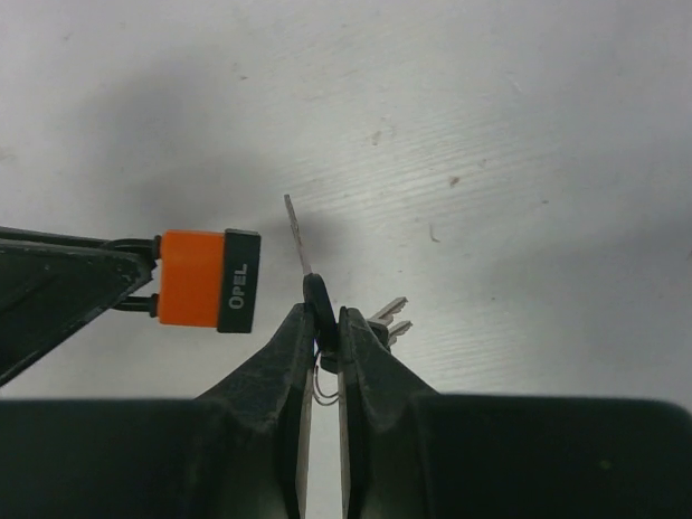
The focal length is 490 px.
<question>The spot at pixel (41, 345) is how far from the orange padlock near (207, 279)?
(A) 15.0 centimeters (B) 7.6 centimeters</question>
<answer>(B)</answer>
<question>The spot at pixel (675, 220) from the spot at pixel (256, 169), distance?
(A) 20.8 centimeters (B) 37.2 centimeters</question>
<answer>(A)</answer>
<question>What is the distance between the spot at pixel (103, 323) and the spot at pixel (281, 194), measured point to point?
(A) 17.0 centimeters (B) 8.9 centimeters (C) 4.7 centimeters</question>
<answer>(A)</answer>
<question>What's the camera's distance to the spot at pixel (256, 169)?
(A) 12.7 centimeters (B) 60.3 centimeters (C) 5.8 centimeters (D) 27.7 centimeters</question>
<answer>(D)</answer>
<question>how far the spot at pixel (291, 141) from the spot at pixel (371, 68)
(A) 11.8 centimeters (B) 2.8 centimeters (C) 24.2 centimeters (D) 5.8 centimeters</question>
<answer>(D)</answer>
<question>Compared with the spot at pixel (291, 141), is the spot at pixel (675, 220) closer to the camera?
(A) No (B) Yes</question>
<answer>(B)</answer>
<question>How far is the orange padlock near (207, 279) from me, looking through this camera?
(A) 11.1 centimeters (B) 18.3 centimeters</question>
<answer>(B)</answer>
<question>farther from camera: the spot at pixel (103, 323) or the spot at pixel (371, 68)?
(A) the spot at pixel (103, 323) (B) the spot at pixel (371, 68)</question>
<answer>(A)</answer>
